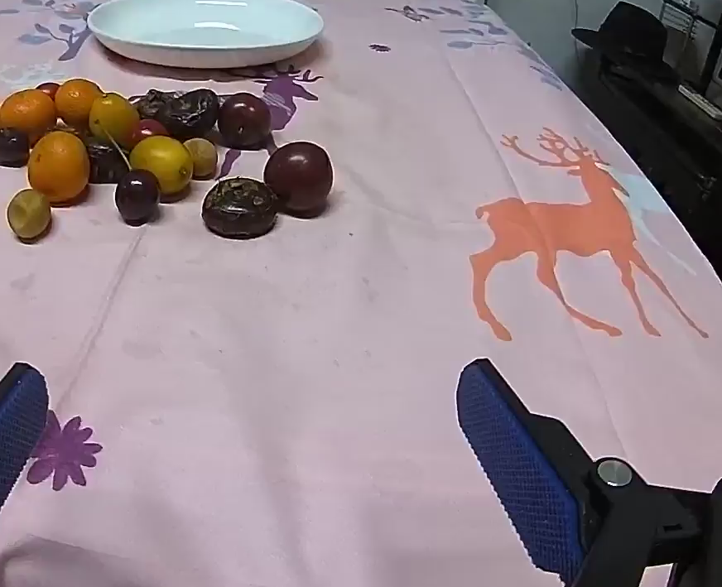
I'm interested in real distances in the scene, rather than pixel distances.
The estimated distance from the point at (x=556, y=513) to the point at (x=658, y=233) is 363 mm.
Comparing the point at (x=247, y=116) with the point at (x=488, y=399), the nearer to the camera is the point at (x=488, y=399).
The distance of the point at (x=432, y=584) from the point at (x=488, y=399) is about 98 mm.
